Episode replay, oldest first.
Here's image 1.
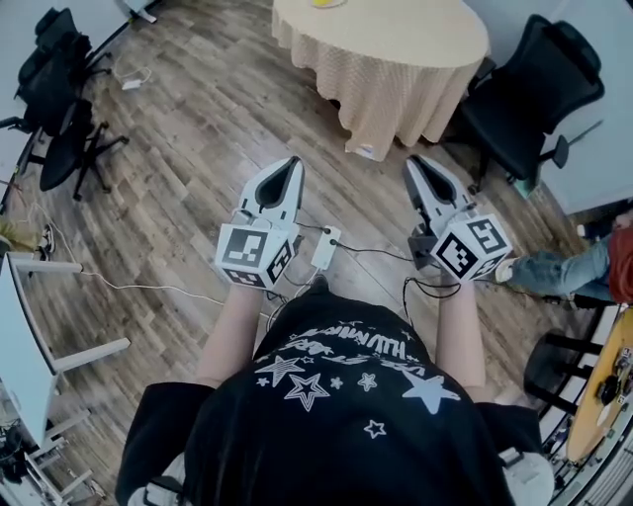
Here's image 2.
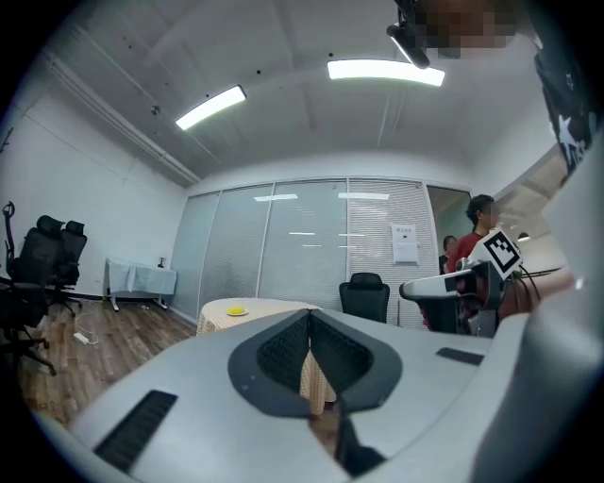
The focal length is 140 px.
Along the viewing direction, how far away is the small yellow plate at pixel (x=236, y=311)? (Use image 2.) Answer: 0.82 metres
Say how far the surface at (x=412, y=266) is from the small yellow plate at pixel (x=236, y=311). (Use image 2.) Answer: 1.82 metres
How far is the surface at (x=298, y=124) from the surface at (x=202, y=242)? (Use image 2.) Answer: 2.74 metres
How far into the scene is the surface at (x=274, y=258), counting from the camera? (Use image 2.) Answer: 1.82 metres
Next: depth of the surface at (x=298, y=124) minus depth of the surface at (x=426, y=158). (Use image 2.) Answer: 0.48 metres
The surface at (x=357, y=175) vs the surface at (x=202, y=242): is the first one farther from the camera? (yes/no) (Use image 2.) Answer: no
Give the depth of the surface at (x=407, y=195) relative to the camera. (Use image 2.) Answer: 1.64 metres
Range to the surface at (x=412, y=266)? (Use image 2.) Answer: 1.43 metres
